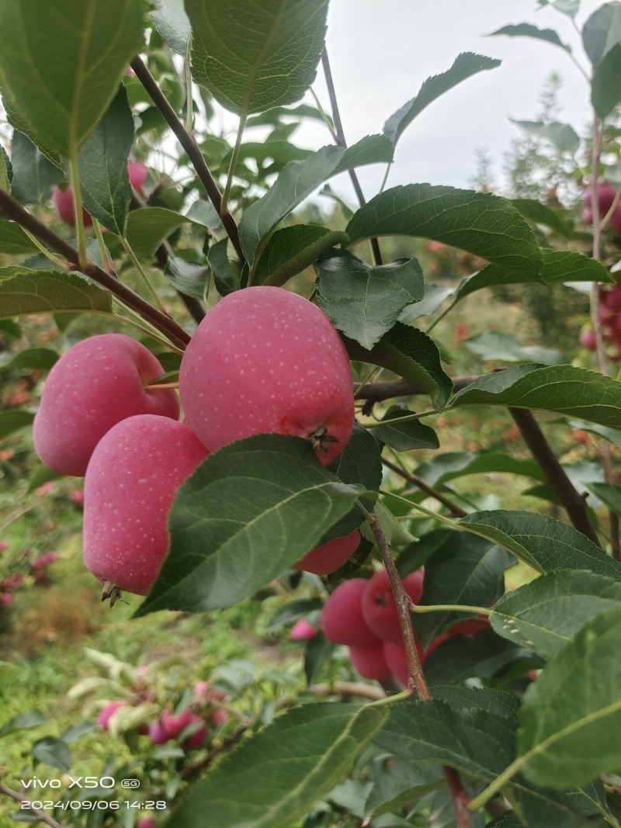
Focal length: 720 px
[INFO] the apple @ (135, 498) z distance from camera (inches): 8.6
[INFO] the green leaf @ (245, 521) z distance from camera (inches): 7.2
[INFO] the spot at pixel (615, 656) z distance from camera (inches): 6.2
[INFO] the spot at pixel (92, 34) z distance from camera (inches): 7.2
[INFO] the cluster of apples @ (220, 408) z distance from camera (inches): 8.1
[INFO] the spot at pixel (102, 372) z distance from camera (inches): 10.1
